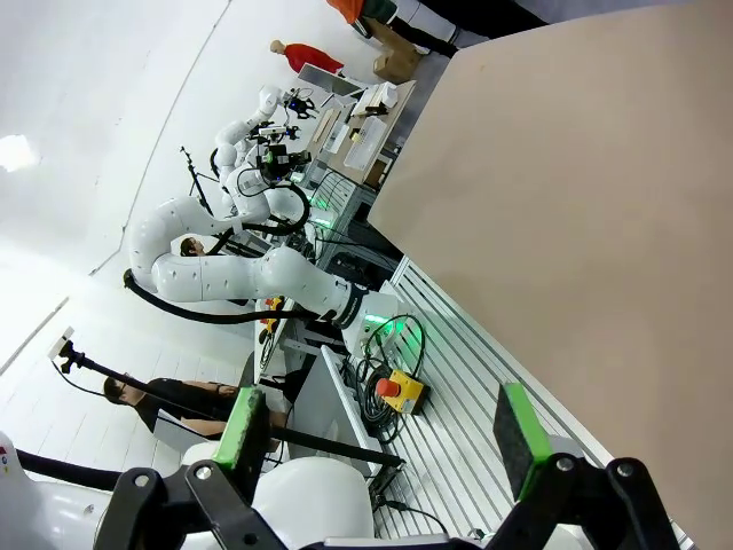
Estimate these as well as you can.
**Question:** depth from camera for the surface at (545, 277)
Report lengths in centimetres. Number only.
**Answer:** 51

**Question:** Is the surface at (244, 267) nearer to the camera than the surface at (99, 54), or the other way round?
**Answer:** surface at (244, 267)

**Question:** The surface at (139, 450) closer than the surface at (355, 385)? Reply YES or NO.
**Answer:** NO

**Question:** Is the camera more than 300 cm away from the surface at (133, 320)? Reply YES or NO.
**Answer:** YES

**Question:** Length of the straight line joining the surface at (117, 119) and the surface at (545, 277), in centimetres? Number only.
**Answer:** 477

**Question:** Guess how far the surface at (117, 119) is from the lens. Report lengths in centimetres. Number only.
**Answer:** 375

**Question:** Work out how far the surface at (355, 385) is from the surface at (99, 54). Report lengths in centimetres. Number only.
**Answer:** 458

